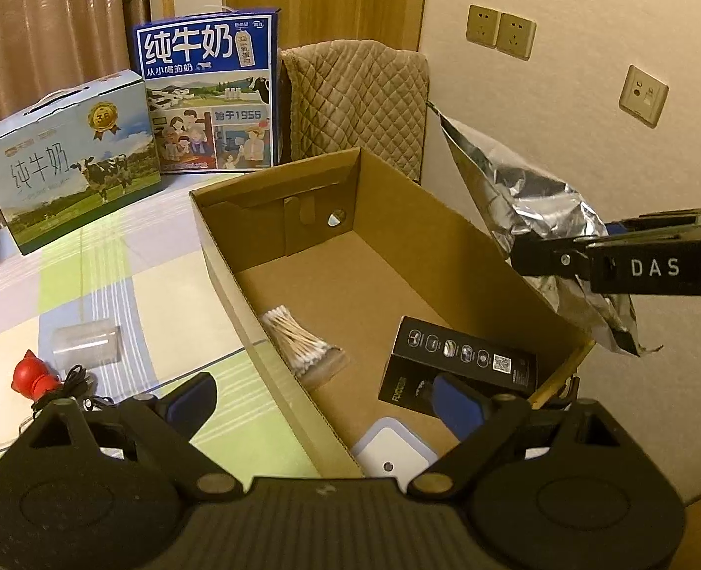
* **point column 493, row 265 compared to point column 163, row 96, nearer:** Point column 493, row 265.
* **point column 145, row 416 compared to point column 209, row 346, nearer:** Point column 145, row 416.
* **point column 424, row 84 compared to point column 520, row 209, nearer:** Point column 520, row 209.
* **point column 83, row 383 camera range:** 294 mm.
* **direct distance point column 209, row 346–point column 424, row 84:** 793 mm.
